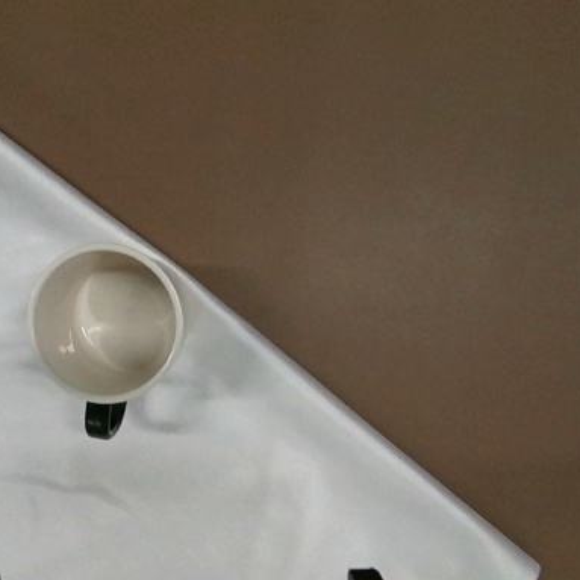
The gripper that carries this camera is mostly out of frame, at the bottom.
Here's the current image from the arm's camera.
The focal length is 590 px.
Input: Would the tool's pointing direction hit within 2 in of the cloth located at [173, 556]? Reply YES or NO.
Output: NO.
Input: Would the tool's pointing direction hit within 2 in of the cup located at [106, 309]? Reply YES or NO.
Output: NO.
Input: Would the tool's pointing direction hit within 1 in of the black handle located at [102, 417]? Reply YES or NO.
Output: NO.
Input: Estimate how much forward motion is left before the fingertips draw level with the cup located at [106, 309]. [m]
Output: 0.209 m.
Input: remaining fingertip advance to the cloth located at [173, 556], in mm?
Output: 209 mm.
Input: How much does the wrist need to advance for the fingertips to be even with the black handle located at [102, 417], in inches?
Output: 7.7 in.
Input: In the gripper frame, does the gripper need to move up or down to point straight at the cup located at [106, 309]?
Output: Up.
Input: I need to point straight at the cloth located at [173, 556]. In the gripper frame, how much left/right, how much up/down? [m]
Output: Left by 0.015 m / down by 0.089 m.
